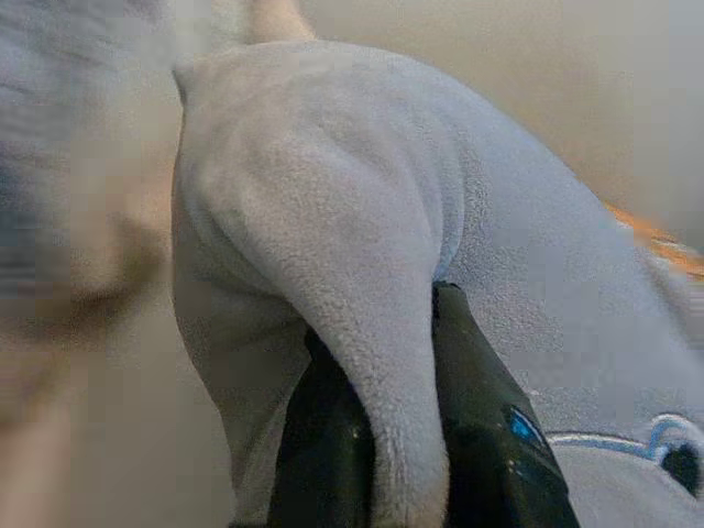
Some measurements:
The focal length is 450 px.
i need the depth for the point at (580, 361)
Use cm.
Approximately 10.9 centimetres.
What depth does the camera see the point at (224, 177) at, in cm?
Approximately 8.0 centimetres.
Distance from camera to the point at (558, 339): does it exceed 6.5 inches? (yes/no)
no
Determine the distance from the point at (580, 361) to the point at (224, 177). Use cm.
Somewhere around 9.2 centimetres.
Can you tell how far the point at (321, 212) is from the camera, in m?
Somewhere near 0.063 metres.
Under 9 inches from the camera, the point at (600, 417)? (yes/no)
yes
